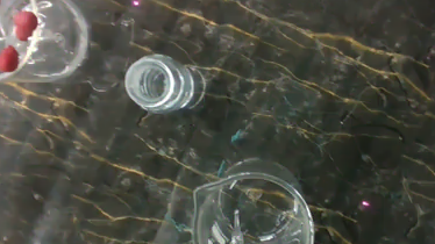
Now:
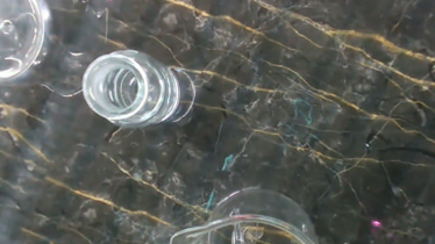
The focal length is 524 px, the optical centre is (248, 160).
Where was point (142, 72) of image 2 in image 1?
[168, 71]
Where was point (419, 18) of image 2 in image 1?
[379, 22]
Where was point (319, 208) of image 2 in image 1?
[305, 173]
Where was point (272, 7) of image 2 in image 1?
[265, 17]
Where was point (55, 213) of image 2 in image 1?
[98, 182]
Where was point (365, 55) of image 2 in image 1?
[339, 52]
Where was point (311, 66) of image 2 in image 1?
[296, 62]
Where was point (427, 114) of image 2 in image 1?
[387, 97]
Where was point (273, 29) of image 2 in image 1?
[266, 34]
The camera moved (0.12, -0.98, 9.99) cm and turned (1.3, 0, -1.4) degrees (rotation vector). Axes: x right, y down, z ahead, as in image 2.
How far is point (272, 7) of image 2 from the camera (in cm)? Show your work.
In image 1: (265, 17)
Lens distortion: small
With the camera's turn undone = (265, 17) rotated by (-1.3, 0, 1.4) degrees = (268, 30)
Disparity in y = 30 - 7 = 23 px
Pixels from centre = 30 - 160 = -130 px
Depth = (focal length · move down - pixels from centre · move ahead) / disparity = (524 · (-0.98) - (-130) · 9.99) / 23 = (-513.52 - (-1298.7)) / 23 = 785.18 / 23 = 34.1 cm
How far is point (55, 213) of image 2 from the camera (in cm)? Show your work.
In image 1: (98, 182)
Lens distortion: small
With the camera's turn undone = (98, 182) rotated by (-1.3, 0, 1.4) degrees = (97, 190)
Disparity in x = 97 - 55 = 42 px
Pixels from centre = 97 - 248 = -151 px
Depth = (focal length · move right - pixels from centre · move ahead) / disparity = (524 · 0.12 - (-151) · 9.99) / 42 = (62.88 - (-1508.49)) / 42 = 1571.37 / 42 = 37.4 cm
